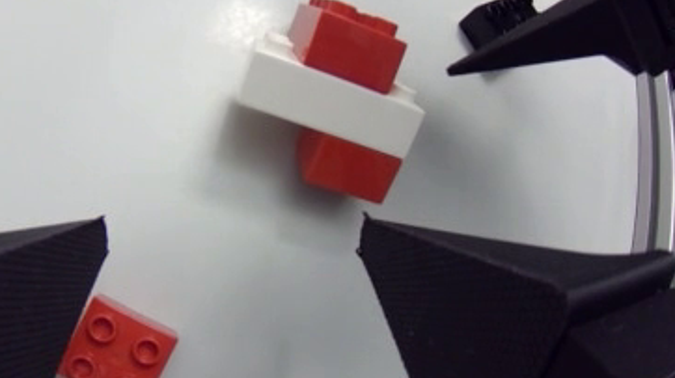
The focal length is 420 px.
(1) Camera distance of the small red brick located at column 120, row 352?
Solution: 11.8 centimetres
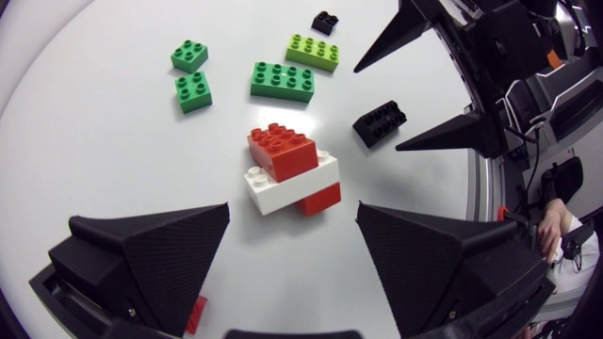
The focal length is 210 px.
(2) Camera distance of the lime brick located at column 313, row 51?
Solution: 23.3 centimetres
